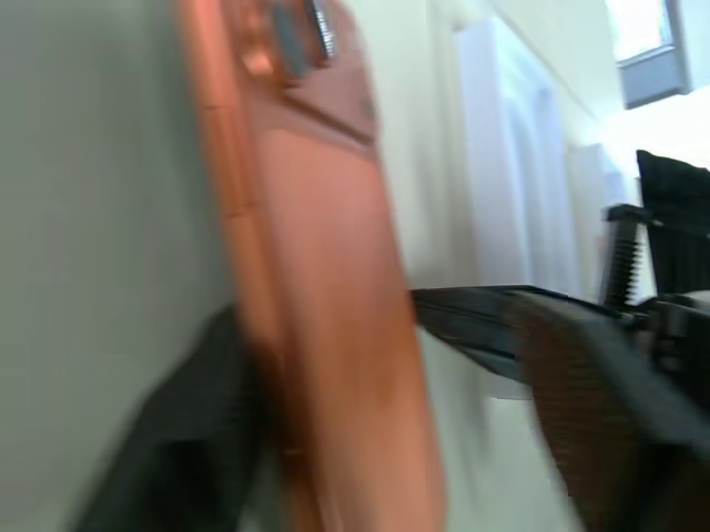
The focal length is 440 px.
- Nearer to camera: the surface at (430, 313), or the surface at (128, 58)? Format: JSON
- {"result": "surface at (128, 58)"}
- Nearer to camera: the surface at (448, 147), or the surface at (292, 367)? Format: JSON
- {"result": "surface at (292, 367)"}
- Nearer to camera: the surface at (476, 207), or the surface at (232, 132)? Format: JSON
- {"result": "surface at (232, 132)"}
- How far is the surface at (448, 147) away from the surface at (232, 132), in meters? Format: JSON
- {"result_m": 0.140}
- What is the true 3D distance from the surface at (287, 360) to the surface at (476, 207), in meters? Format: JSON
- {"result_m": 0.157}
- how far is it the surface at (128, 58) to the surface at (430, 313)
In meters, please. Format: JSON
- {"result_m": 0.110}
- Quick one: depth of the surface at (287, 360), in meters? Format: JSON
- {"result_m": 0.077}
